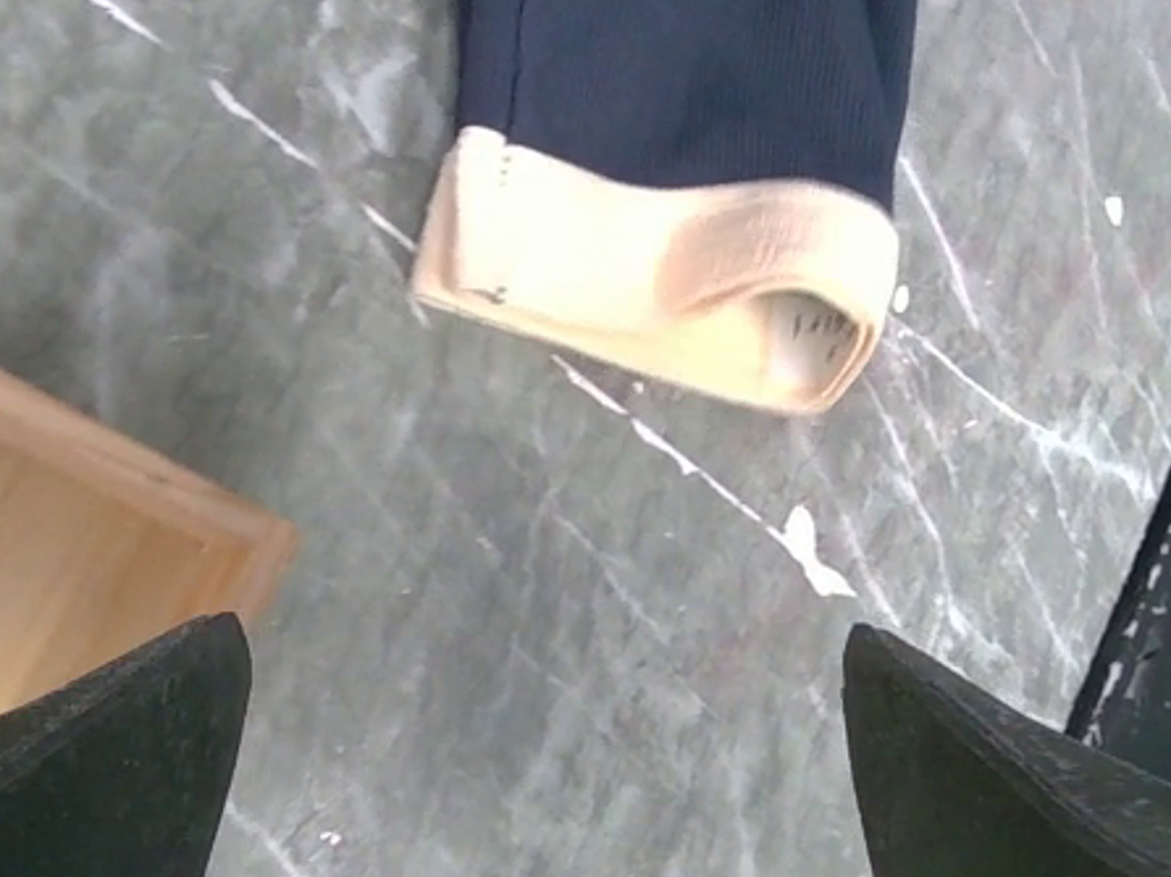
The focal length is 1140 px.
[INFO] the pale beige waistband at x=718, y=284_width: 4.7 centimeters.
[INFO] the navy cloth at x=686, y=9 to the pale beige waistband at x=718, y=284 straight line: 7.6 centimeters.
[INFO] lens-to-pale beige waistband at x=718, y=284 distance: 27.7 centimeters.
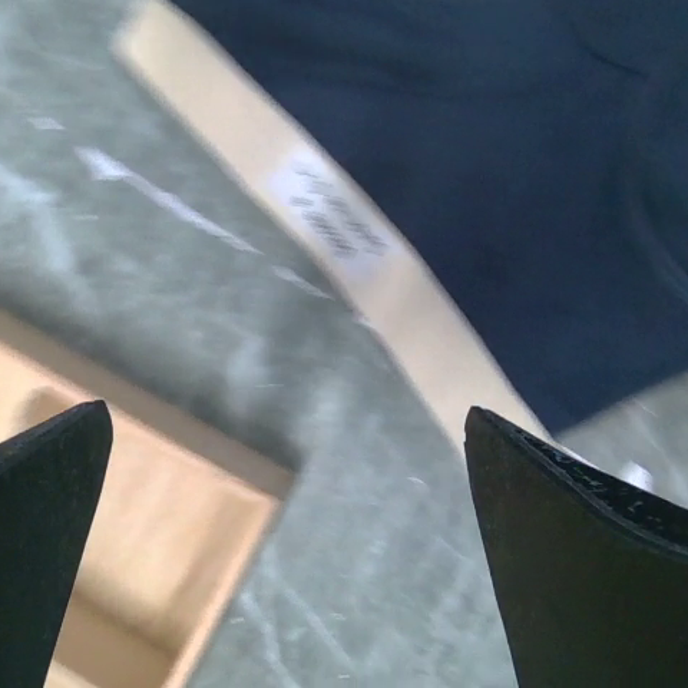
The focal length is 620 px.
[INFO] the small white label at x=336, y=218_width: 2.8 centimeters.
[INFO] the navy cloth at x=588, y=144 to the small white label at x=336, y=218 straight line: 11.4 centimeters.
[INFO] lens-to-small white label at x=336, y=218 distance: 28.8 centimeters.
